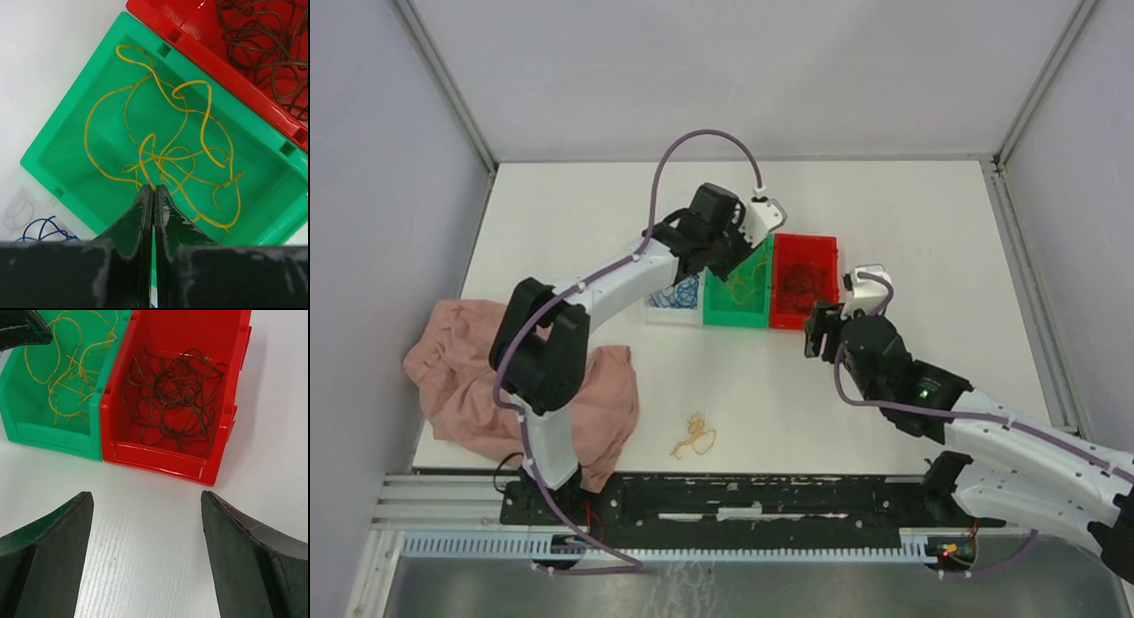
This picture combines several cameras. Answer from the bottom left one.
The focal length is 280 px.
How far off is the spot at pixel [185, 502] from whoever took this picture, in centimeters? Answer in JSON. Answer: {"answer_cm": 30.0}
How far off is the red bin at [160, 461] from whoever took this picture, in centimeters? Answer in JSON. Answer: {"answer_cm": 27.6}
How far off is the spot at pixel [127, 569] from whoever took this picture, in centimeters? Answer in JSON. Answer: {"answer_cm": 28.8}
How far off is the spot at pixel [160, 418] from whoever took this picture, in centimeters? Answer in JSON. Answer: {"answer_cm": 32.7}
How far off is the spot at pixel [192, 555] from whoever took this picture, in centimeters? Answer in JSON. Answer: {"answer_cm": 28.3}
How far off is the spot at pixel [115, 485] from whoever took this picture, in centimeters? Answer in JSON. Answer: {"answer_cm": 31.8}
